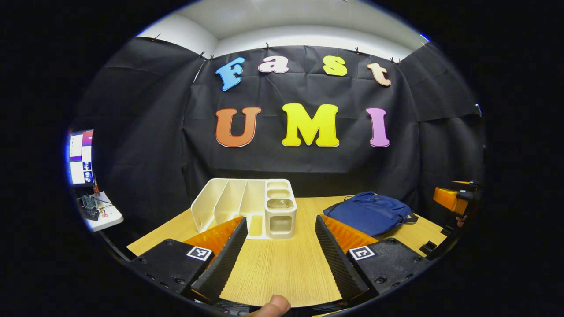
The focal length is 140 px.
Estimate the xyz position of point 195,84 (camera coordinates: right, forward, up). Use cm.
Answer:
(-70.1, 81.7, 70.5)

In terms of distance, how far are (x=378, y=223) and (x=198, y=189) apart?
3.559 feet

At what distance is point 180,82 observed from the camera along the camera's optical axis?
70.4cm

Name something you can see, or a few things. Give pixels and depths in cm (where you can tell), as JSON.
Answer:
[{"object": "lit screen", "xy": [79, 156]}, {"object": "white bookshelf", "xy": [238, 204]}, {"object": "wooden table", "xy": [282, 264], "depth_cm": 27.4}, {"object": "blue schoolbag", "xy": [370, 213], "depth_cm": 41.2}, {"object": "small white side table", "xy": [103, 215]}]

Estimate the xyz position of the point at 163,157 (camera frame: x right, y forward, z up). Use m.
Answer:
(-0.795, 0.686, 0.024)

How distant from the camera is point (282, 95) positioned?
80.9 centimetres

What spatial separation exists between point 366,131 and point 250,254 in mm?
905

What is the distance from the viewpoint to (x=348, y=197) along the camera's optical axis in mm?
763

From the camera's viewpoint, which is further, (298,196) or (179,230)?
(298,196)

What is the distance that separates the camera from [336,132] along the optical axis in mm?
776

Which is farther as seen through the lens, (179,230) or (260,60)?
(260,60)

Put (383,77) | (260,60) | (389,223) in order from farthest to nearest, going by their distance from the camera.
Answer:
(260,60), (383,77), (389,223)

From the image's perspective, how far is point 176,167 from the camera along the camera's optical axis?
787mm

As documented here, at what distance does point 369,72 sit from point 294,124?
2.490 ft

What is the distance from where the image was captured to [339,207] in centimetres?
49.3

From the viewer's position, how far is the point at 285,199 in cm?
45.5

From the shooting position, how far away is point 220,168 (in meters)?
0.85

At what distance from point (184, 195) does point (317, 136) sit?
103.8 centimetres
